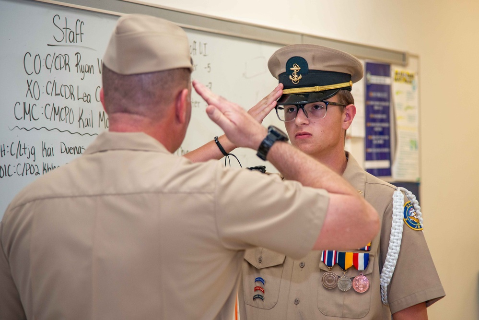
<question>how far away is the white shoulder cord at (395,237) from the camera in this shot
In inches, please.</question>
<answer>57.0 in</answer>
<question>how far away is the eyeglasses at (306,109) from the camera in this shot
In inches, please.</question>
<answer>61.3 in</answer>
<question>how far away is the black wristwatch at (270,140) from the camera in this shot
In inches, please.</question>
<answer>46.8 in</answer>
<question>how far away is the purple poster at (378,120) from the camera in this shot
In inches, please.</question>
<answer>90.9 in</answer>
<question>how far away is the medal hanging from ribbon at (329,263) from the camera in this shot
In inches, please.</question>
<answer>57.8 in</answer>
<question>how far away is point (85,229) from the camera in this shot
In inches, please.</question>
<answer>43.4 in</answer>
